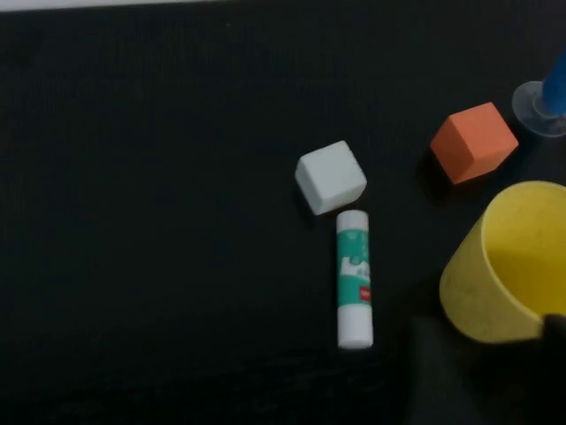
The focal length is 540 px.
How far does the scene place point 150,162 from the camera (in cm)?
38.1

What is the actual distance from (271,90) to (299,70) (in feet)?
0.107

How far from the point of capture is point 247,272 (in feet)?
1.149

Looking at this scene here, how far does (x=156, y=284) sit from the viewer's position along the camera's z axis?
13.34 inches

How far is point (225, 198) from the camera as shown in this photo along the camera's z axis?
37.4 centimetres

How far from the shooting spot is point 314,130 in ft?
1.353

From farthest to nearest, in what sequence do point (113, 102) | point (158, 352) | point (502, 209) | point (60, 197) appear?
point (113, 102)
point (60, 197)
point (158, 352)
point (502, 209)

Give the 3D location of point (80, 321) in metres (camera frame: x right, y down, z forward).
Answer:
(-0.122, 0.062, 0.322)

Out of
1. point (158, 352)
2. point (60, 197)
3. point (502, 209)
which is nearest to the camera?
point (502, 209)

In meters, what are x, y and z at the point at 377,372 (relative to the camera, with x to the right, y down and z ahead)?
(0.015, 0.025, 0.086)

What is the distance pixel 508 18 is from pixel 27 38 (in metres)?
0.416

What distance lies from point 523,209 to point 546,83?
0.178 metres

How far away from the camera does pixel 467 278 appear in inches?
11.56

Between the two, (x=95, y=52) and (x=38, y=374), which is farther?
(x=95, y=52)

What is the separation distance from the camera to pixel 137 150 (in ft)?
1.263

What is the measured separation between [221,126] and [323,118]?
7.9 centimetres

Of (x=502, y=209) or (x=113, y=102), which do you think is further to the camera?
(x=113, y=102)

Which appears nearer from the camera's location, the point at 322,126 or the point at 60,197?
the point at 60,197

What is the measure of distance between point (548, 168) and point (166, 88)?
301mm

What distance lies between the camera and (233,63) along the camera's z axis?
1.430 ft

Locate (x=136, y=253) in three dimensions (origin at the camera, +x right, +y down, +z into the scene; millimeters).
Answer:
(-96, 23, 347)

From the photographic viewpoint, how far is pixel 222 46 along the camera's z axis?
444mm

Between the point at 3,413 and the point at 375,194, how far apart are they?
26.9cm
